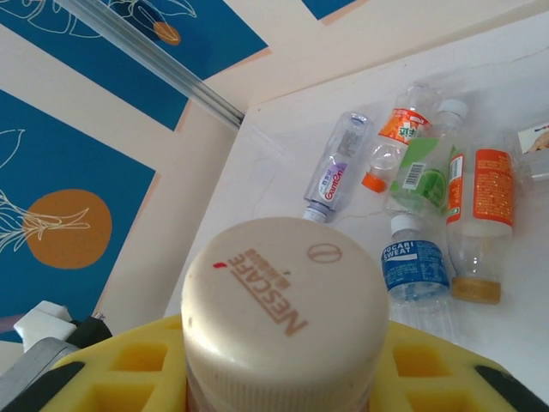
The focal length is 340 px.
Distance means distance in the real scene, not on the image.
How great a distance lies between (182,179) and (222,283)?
811 millimetres

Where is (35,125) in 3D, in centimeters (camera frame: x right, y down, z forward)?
(-44.9, -15.2, 63.1)

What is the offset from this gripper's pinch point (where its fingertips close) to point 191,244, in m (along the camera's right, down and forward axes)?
(-0.205, 0.062, 0.754)

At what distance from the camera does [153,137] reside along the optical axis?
30.87 inches

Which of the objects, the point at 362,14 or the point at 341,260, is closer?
the point at 341,260

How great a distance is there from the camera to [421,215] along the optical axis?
1.233 feet

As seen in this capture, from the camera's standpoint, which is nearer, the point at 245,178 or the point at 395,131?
the point at 395,131

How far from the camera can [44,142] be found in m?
0.639

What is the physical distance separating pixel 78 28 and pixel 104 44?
5.1 centimetres

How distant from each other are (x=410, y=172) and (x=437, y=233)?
2.91 inches

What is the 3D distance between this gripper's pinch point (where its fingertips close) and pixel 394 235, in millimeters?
321

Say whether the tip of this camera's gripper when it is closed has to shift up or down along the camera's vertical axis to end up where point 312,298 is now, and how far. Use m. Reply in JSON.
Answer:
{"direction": "up", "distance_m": 0.019}

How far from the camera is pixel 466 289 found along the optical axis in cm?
31.4

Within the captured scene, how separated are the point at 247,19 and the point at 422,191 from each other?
444mm

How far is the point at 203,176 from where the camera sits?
873mm

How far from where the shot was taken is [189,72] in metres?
0.811

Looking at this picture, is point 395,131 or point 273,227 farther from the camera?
point 395,131

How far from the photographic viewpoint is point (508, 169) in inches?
12.80

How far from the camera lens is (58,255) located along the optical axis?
2.142 ft

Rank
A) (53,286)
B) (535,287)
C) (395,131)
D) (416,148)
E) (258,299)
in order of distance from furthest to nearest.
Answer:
1. (53,286)
2. (395,131)
3. (416,148)
4. (535,287)
5. (258,299)

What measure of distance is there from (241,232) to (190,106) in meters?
0.849

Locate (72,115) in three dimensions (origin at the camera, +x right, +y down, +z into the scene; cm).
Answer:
(-40.3, -18.2, 67.2)

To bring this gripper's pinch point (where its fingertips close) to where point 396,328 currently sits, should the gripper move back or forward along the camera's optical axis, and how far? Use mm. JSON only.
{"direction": "back", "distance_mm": 19}

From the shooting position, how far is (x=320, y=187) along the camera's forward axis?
49.2cm

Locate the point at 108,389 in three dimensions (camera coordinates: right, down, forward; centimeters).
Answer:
(-2.7, 3.0, 5.6)

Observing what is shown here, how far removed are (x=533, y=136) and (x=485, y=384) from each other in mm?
341

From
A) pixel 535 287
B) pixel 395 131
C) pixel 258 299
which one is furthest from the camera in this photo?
pixel 395 131
